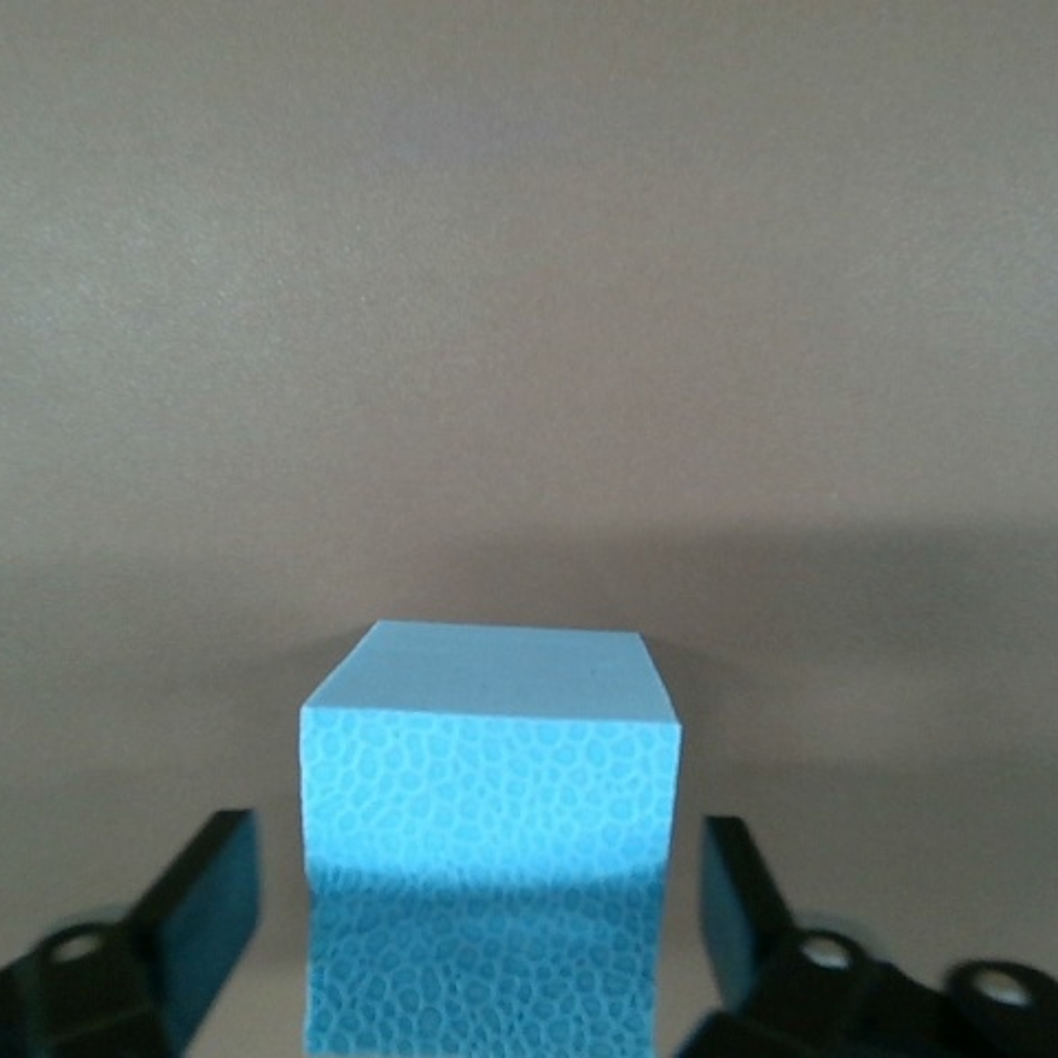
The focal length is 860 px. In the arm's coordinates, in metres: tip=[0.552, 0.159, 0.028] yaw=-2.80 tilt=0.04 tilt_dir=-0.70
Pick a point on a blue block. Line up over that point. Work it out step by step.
Blue block: pixel (492, 772)
Where the gripper would land: (487, 842)
Gap right in the picture ≈ 0.004 m
Gap up in the picture ≈ 0.025 m
Picture right, in the arm's axes = (cos(yaw), sin(yaw)) = (cos(-2.80), sin(-2.80)) = (-0.942, -0.335)
Picture up, in the arm's axes = (-sin(yaw), cos(yaw)) = (0.335, -0.942)
Move = gap right × picture right + gap up × picture up = 0.004 × (-0.942, -0.335) + 0.025 × (0.335, -0.942) = (0.005, -0.025) m
New position = tip + move = (0.552, 0.159) + (0.005, -0.025) = (0.557, 0.134) m
Length of the move = √(0.005² + (-0.025)²) = 0.025 m
Lined up before the move (within 0.02 m)? 0.025 ≥ 0.02, so no
